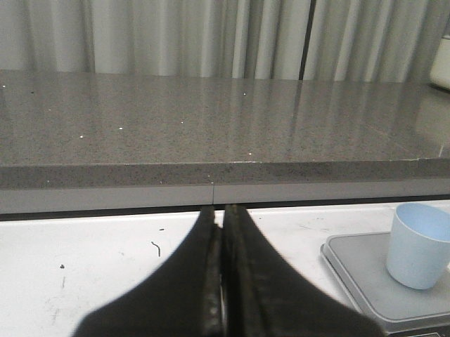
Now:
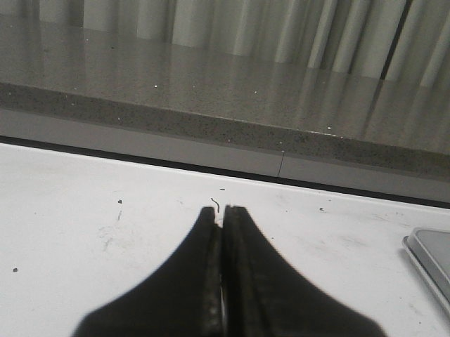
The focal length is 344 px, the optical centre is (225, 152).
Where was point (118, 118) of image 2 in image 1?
[47, 181]
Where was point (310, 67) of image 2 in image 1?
[234, 77]
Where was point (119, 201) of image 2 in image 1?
[62, 267]
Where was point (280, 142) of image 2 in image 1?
[208, 176]
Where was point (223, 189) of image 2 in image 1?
[162, 229]
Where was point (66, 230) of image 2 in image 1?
[13, 311]
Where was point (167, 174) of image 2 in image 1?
[107, 225]
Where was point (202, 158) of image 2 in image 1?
[138, 201]
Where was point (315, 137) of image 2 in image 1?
[238, 166]
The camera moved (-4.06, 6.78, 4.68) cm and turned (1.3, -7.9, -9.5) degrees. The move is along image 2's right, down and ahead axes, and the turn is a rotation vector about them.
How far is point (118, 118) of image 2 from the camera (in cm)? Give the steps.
Same point in image 1: (47, 181)
Lens distortion: small
Without the rotation = (47, 181) rotated by (-1.3, 7.9, 9.5) degrees = (100, 163)
Shift in y = 163 - 118 = 45 px
Pixels from centre = 163 - 152 = 11 px
Depth = (focal length * move down - pixels from centre * move ahead) / shift = (344 * 6.78 - 11 * 4.68) / 45 = (2332.32 - 51.48) / 45 = 2280.84 / 45 = 50.7 cm
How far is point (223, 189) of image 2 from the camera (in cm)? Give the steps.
Same point in image 1: (162, 229)
Lens distortion: small
Without the rotation = (162, 229) rotated by (-1.3, 7.9, 9.5) degrees = (197, 228)
Shift in y = 228 - 189 = 39 px
Pixels from centre = 228 - 152 = 76 px
Depth = (focal length * move down - pixels from centre * move ahead) / shift = (344 * 6.78 - 76 * 4.68) / 39 = (2332.32 - 355.68) / 39 = 1976.64 / 39 = 50.7 cm
